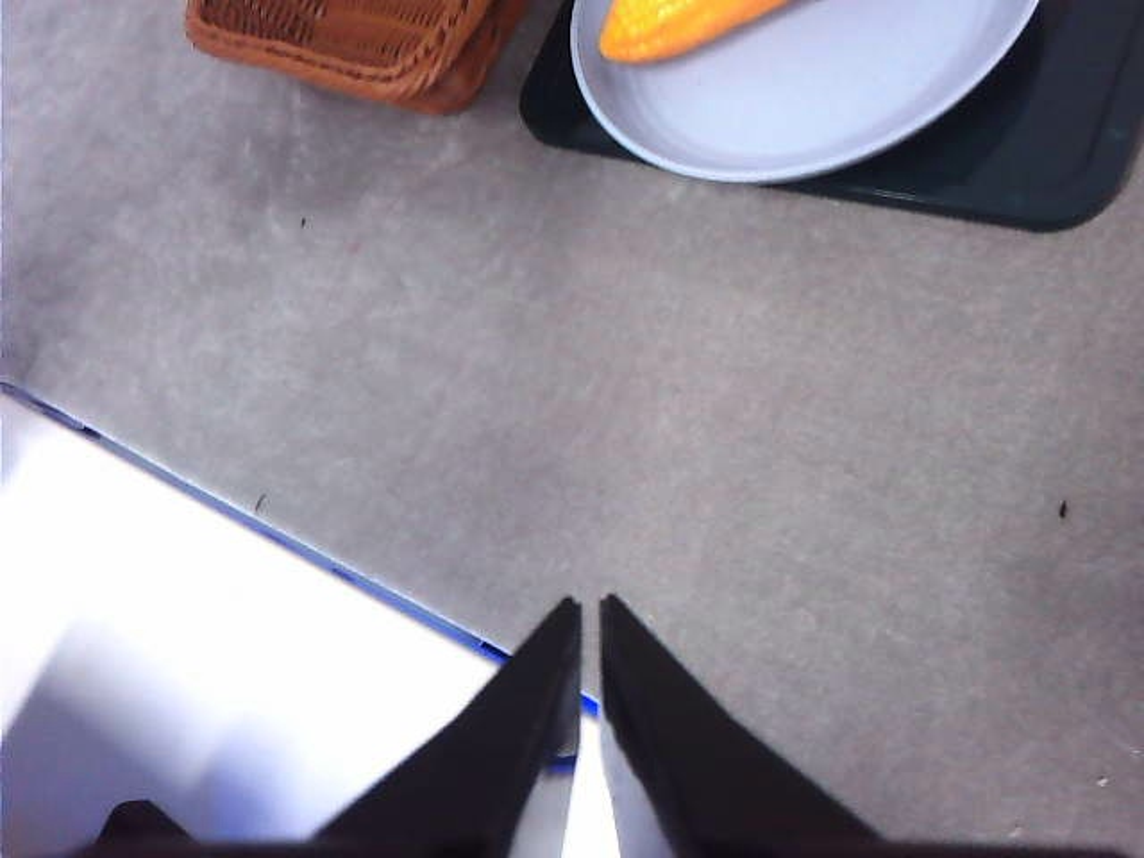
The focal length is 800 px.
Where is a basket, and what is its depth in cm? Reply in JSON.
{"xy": [349, 43], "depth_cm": 46.3}
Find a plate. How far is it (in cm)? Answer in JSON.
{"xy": [805, 99], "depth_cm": 34.8}
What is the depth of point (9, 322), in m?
0.52
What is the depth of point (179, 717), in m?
0.37
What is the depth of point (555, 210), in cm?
38.5
